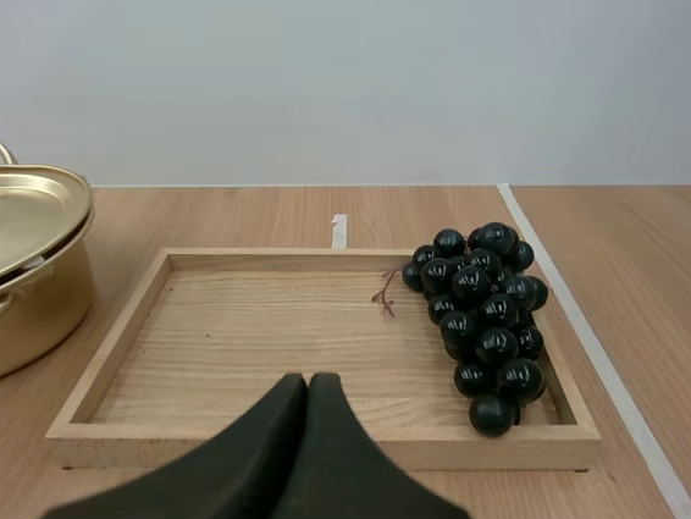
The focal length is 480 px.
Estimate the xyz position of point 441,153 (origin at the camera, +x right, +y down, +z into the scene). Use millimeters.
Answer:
(94, -104, 463)

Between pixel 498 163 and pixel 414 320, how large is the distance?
9.28 inches

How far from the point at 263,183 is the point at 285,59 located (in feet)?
0.410

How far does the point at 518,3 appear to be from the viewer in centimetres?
38.3

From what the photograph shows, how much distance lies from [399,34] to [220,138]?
19.2 cm

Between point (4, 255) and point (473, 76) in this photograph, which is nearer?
point (4, 255)

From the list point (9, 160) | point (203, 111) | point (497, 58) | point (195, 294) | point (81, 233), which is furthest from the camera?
point (203, 111)

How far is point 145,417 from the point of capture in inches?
9.91

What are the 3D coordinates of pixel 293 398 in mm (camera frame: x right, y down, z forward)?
(-11, 30, 101)

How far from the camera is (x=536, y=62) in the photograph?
16.13 inches

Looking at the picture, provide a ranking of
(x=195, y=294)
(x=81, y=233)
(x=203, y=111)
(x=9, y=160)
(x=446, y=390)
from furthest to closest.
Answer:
(x=203, y=111), (x=9, y=160), (x=195, y=294), (x=81, y=233), (x=446, y=390)

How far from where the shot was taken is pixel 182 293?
1.099 ft

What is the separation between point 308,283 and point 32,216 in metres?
0.178

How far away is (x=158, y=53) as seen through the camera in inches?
16.40

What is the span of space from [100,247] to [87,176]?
0.417 ft

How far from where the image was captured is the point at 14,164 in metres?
0.365

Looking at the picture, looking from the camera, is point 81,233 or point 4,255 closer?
point 4,255

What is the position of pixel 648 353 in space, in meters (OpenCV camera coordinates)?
(0.191, 0.059, 0.287)

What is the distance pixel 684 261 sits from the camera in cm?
36.3

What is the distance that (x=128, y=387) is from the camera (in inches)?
10.56

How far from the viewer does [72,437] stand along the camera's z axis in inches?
8.88

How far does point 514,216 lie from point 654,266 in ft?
0.395

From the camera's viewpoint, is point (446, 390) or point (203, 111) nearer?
point (446, 390)
